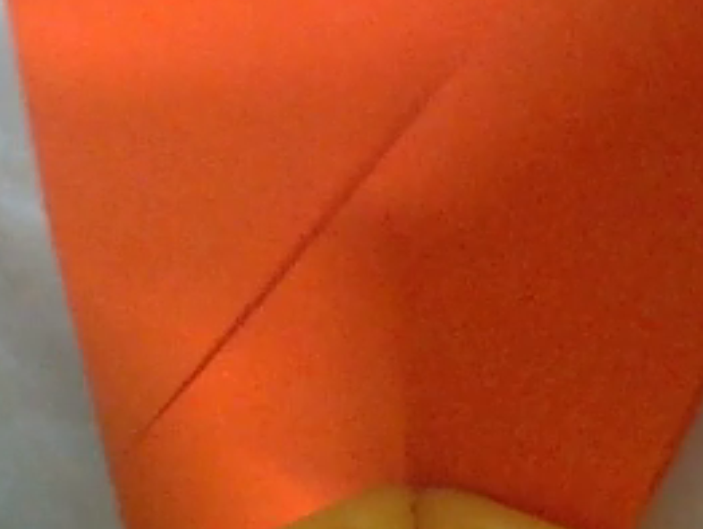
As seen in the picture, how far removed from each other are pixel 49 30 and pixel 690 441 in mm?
72

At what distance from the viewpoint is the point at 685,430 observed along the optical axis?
0.082 metres

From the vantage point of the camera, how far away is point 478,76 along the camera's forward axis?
78 millimetres

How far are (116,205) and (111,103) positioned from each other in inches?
0.44

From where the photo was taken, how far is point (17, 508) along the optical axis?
0.488 feet

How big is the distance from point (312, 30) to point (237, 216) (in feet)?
0.068

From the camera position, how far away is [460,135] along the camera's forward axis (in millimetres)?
80

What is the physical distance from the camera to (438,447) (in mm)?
92

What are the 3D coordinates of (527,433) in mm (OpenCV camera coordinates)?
(14, 14, 87)

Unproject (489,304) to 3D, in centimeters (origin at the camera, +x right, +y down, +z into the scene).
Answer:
(1.1, 0.3, 8.4)

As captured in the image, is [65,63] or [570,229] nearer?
[570,229]

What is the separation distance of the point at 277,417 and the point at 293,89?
33mm

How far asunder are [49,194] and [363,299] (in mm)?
43

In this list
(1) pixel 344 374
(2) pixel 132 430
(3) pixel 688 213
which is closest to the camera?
(3) pixel 688 213

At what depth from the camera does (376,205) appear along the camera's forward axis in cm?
8.8

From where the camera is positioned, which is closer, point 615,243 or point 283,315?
point 615,243

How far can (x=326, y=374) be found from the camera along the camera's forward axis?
9.8 cm

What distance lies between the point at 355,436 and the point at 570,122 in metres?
0.038

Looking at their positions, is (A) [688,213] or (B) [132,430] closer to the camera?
(A) [688,213]

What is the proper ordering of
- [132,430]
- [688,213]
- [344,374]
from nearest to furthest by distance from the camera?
[688,213] → [344,374] → [132,430]

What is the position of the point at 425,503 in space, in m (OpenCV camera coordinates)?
(0.006, 0.019, 0.089)

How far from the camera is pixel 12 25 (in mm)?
110

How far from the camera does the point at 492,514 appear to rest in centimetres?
8.6
